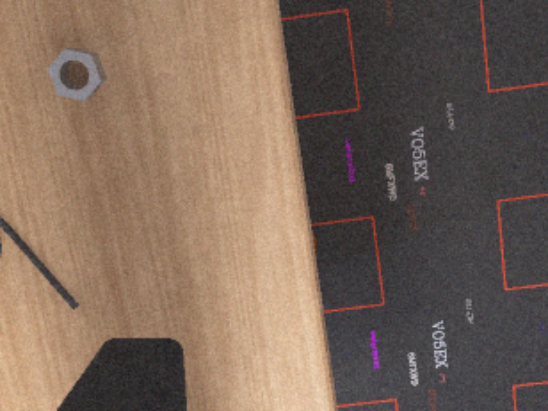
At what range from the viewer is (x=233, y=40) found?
340 millimetres

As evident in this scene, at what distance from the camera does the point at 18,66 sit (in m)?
0.35

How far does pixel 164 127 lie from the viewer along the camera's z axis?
1.151 feet

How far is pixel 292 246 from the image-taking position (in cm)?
36.0

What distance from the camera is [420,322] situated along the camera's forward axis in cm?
107.7

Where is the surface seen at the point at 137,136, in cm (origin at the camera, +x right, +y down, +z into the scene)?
(-5.8, -3.0, 35.3)

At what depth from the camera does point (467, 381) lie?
1.09 m

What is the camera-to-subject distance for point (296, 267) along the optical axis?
363 millimetres

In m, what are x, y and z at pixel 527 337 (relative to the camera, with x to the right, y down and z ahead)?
(0.337, 0.175, 1.072)

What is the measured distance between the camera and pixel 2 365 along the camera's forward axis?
1.261ft

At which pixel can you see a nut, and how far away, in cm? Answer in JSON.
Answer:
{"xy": [63, 79], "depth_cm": 34.2}
